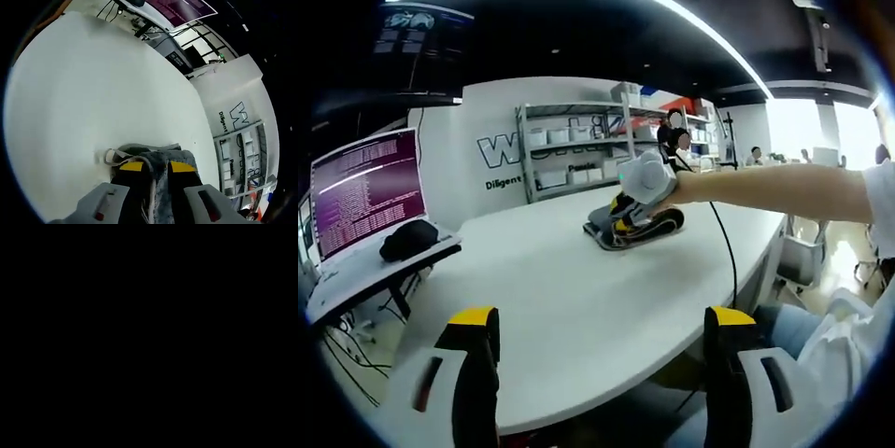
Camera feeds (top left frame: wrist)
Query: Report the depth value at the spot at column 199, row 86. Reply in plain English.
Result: The camera is 7.8 ft from the spot at column 199, row 86.
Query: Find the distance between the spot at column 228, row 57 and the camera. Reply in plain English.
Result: 7.2 ft.
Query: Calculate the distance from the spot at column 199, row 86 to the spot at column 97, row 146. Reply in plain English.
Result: roughly 9.0 ft
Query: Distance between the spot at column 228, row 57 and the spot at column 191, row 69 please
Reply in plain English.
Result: 6.0 ft
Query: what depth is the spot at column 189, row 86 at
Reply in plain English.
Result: About 2.3 ft from the camera.
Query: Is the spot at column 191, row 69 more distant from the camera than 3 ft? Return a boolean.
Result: true
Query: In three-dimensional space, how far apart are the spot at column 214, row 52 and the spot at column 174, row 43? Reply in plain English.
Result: 7.1 ft or so.
